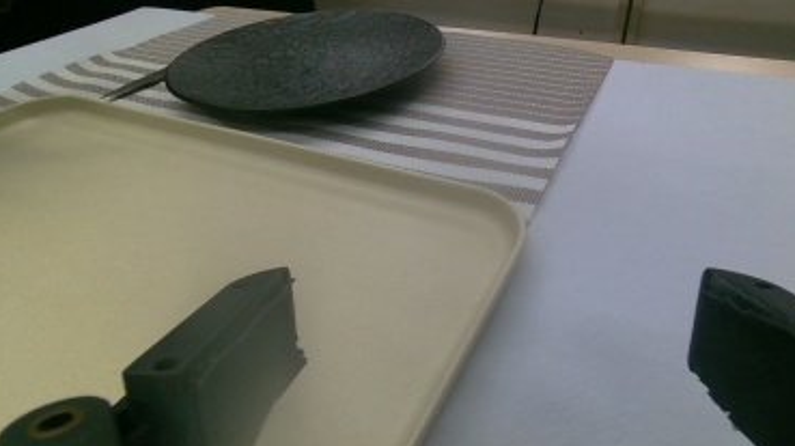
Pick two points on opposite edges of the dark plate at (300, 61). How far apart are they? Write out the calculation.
Physical span ≈ 19.7 cm
Opposite edges: (169, 87), (440, 33)
Span in the image = √((440 - 169)² + (87 - 33)²) = 276 px
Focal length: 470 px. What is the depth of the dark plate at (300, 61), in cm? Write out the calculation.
Distance = focal length · physical span / span in the image = 470 · 19.7 / 276 = 33.5 cm
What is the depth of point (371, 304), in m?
0.186
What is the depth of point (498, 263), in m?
0.199
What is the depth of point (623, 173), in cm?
24.8
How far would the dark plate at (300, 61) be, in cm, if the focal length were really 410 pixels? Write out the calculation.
Distance = focal length · physical span / span in the image = 410 · 19.7 / 276 = 29.3 cm
